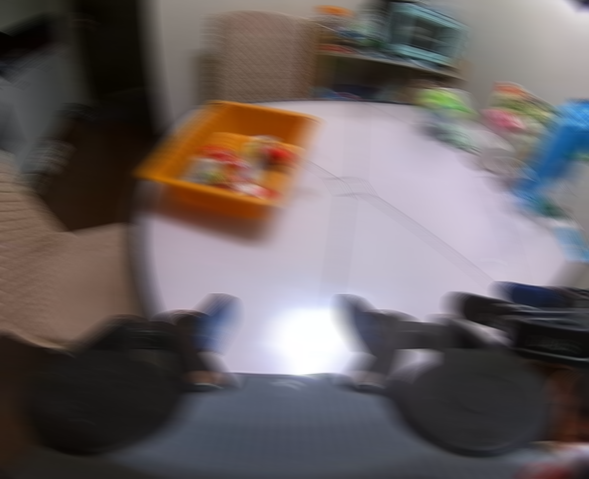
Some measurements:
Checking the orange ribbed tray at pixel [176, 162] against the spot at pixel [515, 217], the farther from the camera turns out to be the spot at pixel [515, 217].
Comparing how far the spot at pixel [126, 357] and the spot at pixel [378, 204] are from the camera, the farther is the spot at pixel [378, 204].
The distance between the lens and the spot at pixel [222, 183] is 0.444 m.
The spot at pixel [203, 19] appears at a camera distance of 1.004 m.
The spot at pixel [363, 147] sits 0.583 m from the camera.
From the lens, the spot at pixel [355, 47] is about 1.060 m away.
